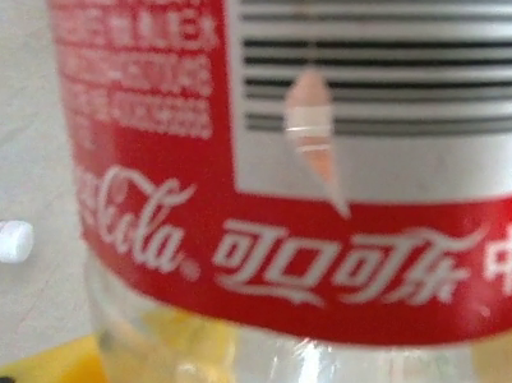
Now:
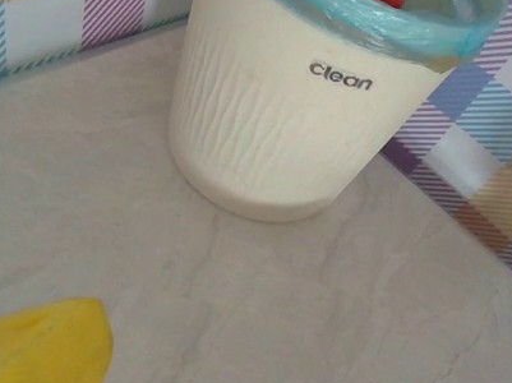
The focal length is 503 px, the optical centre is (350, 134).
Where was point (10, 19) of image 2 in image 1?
out of view
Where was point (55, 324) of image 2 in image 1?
on the gripper
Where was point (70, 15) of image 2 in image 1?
out of view
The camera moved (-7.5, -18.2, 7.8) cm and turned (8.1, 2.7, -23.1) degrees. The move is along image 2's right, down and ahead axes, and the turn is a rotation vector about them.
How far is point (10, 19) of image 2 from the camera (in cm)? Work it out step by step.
Same point in image 1: out of view, so can't triangulate
Depth: about 49.2 cm
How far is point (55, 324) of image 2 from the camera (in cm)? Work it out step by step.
Same point in image 1: it moves with the camera, so can't triangulate
Depth: about 7.7 cm
